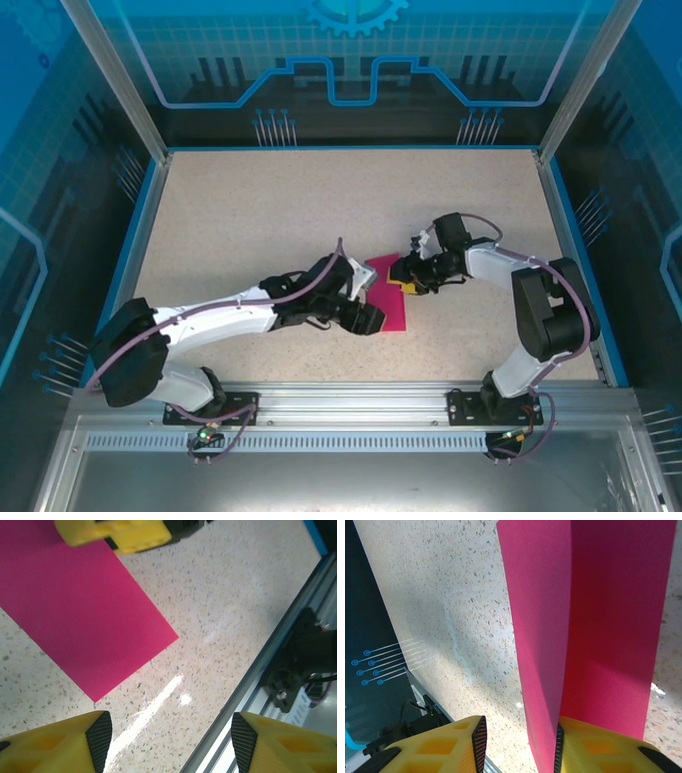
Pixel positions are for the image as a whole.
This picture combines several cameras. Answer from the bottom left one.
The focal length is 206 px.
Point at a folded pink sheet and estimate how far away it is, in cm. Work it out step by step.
Position in the image: (78, 614)
Opposite edges: (24, 629), (117, 557)
Size in the image = sqrt((117 - 24)^2 + (629 - 557)^2) = 118 px
Physical size: about 8.0 cm
Distance from the camera = focal length * physical size / size in the image = 206 * 8.0 / 118 = 14.0 cm
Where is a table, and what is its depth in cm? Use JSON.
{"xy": [226, 599], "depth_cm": 28.0}
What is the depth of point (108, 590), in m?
0.149
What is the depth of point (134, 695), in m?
0.200
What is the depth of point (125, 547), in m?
0.153
